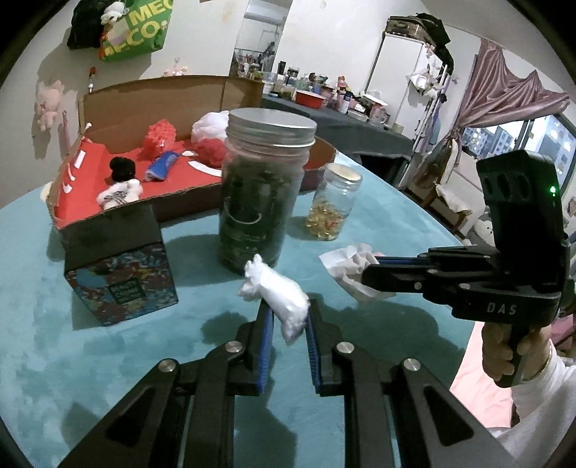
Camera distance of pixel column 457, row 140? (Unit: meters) Approx. 1.724 meters
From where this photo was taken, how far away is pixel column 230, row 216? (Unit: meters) Approx. 0.148 meters
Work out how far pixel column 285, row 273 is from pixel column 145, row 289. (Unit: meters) Approx. 0.118 meters
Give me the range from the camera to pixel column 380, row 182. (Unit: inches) Approx. 16.9 inches
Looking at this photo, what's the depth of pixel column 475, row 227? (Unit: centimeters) Approx. 187.3 centimeters
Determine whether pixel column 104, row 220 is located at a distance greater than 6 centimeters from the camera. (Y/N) Y
